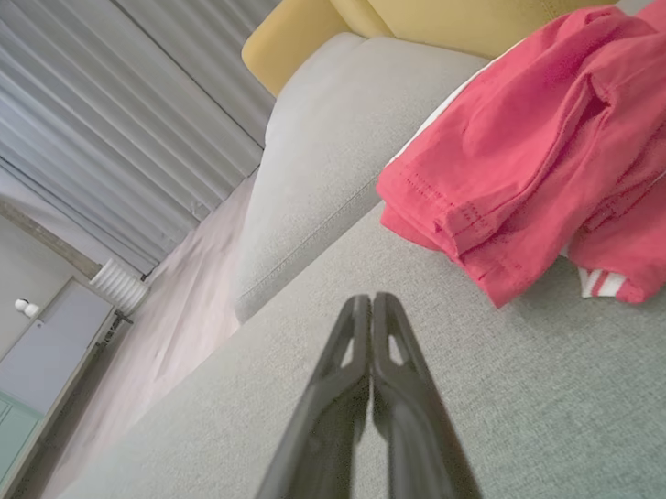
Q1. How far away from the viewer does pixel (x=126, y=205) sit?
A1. 4.08 m.

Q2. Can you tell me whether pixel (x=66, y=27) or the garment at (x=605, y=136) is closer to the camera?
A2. The garment at (x=605, y=136).

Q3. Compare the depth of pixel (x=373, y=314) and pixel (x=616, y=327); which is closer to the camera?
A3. Pixel (x=373, y=314).

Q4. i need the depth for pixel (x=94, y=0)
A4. 3.40 m.

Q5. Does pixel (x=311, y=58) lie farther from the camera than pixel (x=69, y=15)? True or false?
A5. False.

